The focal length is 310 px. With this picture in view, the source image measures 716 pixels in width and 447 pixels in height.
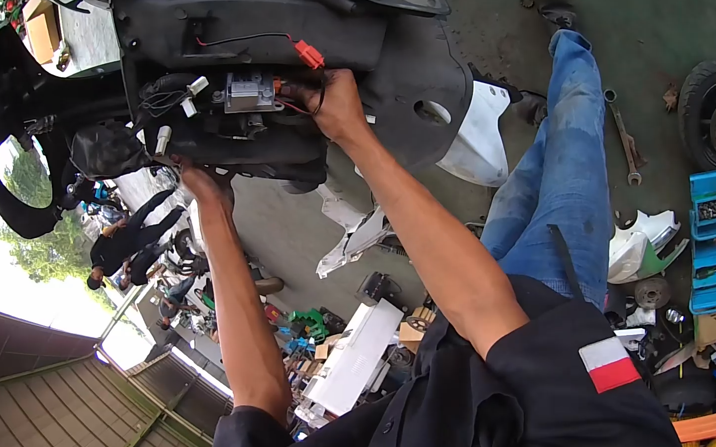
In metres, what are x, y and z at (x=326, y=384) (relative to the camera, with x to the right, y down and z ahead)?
(-0.232, 1.160, 1.997)

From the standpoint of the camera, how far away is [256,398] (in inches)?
12.32

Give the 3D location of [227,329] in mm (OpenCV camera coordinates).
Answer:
(-167, 132, 350)

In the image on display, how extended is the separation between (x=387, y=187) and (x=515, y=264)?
0.804ft

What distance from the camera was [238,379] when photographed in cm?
32.2

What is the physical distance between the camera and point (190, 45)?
10.31 inches

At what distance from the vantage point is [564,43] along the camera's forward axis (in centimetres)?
57.5

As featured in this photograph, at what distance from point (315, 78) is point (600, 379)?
41.8 centimetres

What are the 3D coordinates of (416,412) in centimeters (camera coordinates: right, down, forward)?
(4.6, 14.9, 20.7)

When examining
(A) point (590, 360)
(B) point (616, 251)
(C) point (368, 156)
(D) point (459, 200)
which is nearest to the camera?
(A) point (590, 360)

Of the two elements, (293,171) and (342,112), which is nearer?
(342,112)

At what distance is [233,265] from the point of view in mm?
383

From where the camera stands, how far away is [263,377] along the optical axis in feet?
1.081

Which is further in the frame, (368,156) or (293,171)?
(293,171)

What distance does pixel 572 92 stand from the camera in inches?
19.83

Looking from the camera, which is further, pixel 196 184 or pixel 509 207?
pixel 509 207

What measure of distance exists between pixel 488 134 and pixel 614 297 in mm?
1194

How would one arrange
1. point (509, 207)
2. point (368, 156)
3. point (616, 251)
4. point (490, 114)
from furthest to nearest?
point (616, 251) → point (509, 207) → point (490, 114) → point (368, 156)

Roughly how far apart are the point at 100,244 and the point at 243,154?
3362 millimetres

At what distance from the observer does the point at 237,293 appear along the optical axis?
0.369 metres

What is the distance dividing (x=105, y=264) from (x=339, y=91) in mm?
3656

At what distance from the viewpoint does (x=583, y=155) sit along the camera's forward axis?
414 millimetres

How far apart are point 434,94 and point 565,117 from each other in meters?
0.283
